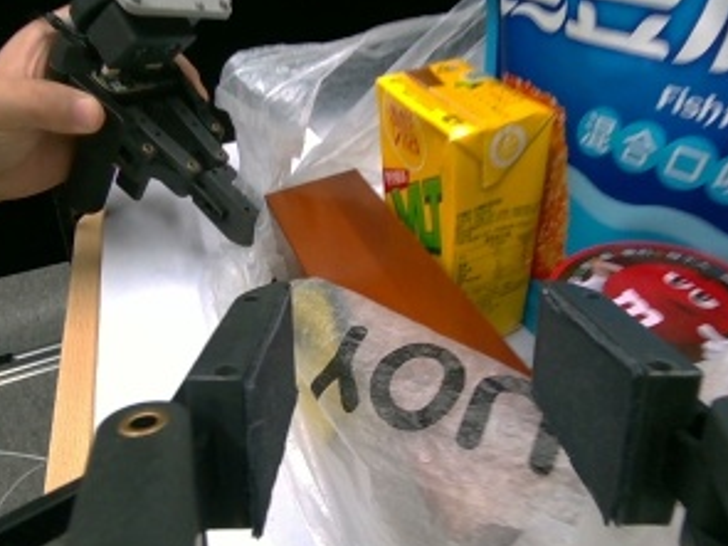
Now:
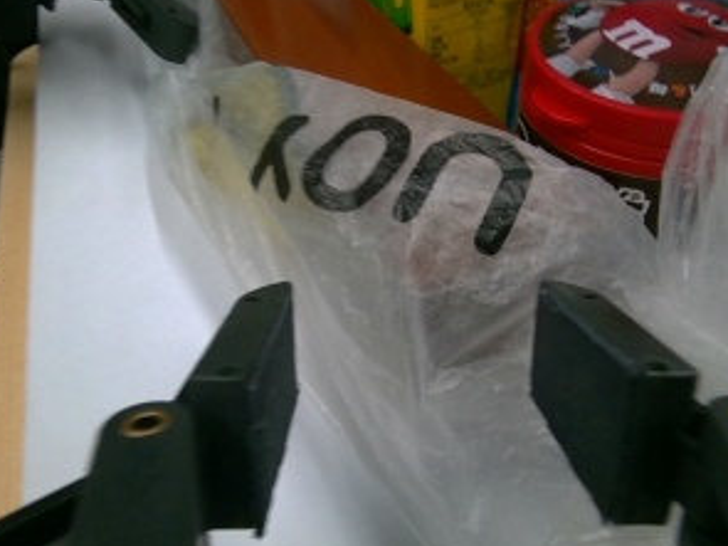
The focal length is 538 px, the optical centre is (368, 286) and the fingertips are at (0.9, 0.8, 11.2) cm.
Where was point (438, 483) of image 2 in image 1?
out of view
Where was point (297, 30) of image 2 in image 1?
[346, 255]
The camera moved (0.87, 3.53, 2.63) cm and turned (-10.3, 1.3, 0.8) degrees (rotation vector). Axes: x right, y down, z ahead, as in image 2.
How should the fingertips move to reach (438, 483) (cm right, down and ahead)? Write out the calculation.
Match in image 1: out of view, so can't triangulate
Depth by eye ≈ 12.2 cm
Right of the camera = (x - centre x) × depth / focal length = (438 - 368) × 12.2 / 538 = 1.6 cm
Down from the camera = (y - centre y) × depth / focal length = (483 - 286) × 12.2 / 538 = 4.5 cm
Offset = (right, down, depth) - fingertips = (1.6, 4.5, 12.2) - (0.9, 0.8, 11.2) = (0.7, 3.7, 1.0) cm
If I closed now, would that point be between the fingertips? no
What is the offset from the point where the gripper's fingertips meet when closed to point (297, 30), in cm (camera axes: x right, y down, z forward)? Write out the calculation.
Match in image 1: (346, 255)
Lens distortion: small
Without the rotation = (346, 255) rotated by (10.3, -1.3, -0.8) degrees = (332, 156)
Parallax in y = 156 - 30 = 126 px
Pixels from centre = 156 - 286 = -130 px
Depth = (focal length × move down - pixels from centre × move ahead) / parallax = (538 × 3.53 - (-130) × 2.63) / 126 = (1899.14 - (-341.9)) / 126 = 2241.04 / 126 = 17.8 cm
Right of the camera = (x - centre x) × depth / focal length = (297 - 368) × 17.8 / 538 = -2.3 cm
Down from the camera = (y - centre y) × depth / focal length = (30 - 286) × 17.8 / 538 = -8.5 cm
Offset = (right, down, depth) - fingertips = (-2.3, -8.5, 17.8) - (0.9, 0.8, 11.2) = (-3.2, -9.3, 6.6) cm
If I closed now, would that point be between the fingertips? no
